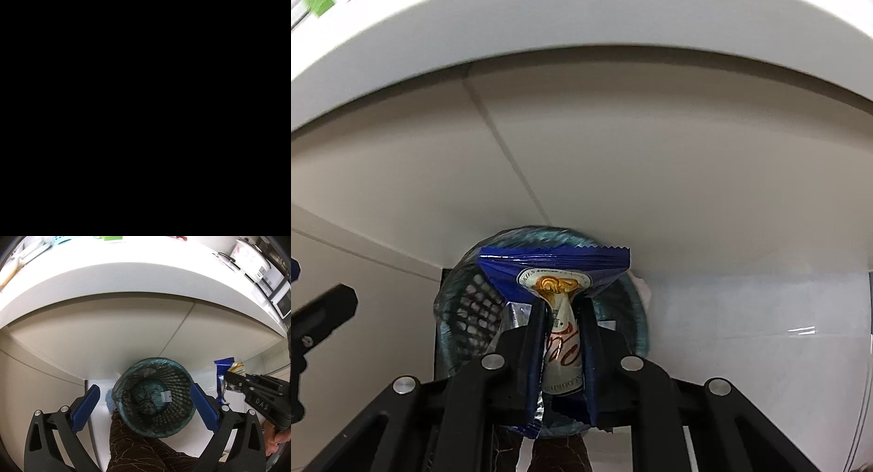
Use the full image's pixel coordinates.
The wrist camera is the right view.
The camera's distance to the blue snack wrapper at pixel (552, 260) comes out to twelve centimetres.
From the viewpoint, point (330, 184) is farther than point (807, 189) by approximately three centimetres.
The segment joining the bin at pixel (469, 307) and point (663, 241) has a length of thirty centimetres.
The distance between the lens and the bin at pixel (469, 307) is thirty-nine centimetres.
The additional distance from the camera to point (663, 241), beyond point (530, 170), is seventeen centimetres.
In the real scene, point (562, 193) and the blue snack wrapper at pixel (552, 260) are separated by sixteen centimetres, point to point.
